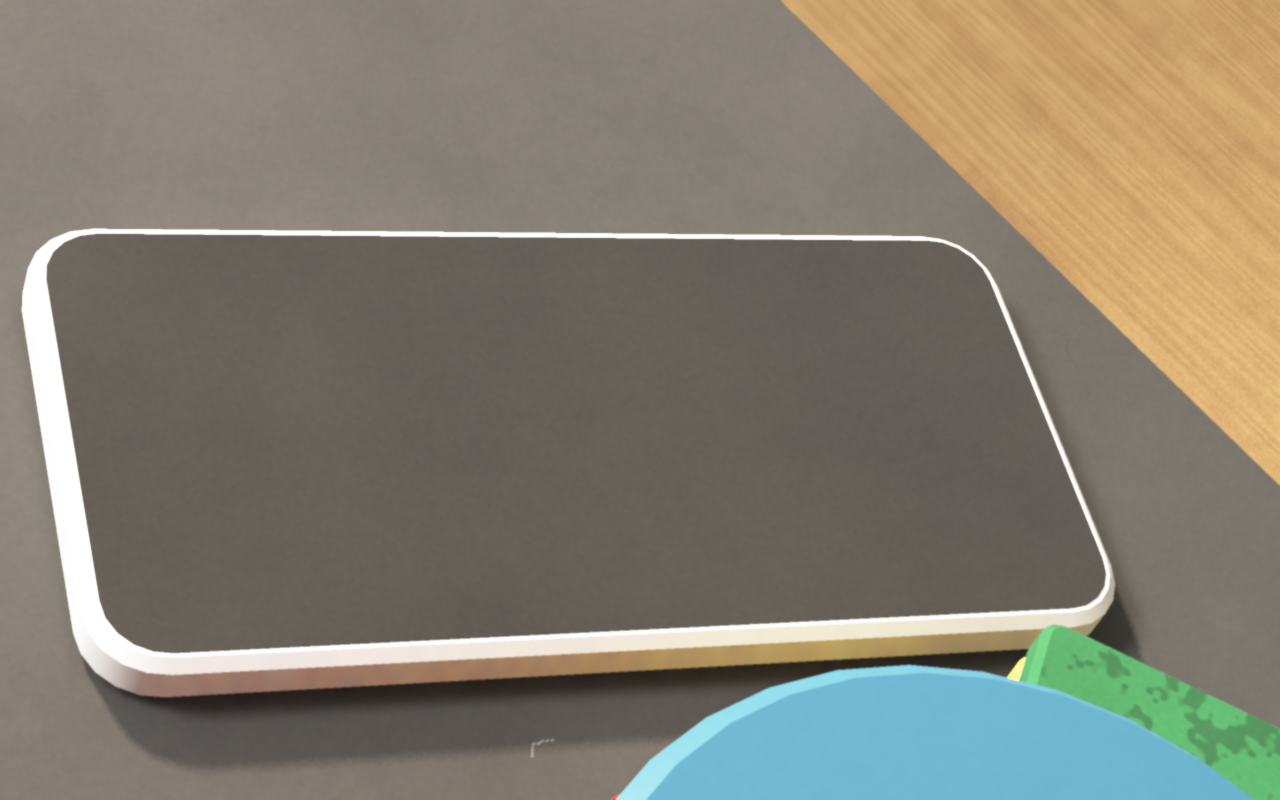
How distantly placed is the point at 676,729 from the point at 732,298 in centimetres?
6.8

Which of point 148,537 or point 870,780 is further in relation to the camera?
point 148,537

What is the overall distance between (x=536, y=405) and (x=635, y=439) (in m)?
0.01

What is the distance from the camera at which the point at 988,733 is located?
0.770ft

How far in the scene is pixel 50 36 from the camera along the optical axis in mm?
398

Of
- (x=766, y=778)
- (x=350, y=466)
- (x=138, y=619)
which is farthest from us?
(x=350, y=466)

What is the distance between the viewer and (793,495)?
377mm

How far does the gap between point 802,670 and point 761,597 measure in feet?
0.04

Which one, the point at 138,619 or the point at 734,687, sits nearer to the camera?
the point at 138,619

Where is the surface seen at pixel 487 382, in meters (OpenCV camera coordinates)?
(-0.020, -0.002, 0.373)

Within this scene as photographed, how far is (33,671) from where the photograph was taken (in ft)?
1.10

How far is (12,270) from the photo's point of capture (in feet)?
1.22

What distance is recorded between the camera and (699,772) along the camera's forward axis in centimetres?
22.3

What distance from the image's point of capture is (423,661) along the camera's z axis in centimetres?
34.4

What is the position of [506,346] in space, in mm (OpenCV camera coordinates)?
(-18, -7, 378)

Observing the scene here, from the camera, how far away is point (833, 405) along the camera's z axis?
389mm

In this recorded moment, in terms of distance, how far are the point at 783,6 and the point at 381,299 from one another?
0.11 meters

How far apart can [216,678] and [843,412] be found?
0.10m

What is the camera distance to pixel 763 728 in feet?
0.75

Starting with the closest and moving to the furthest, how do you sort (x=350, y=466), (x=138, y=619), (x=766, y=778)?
(x=766, y=778), (x=138, y=619), (x=350, y=466)

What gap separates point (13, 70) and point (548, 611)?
0.11 metres

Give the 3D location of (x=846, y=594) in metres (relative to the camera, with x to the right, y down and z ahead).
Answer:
(0.027, 0.025, 0.369)
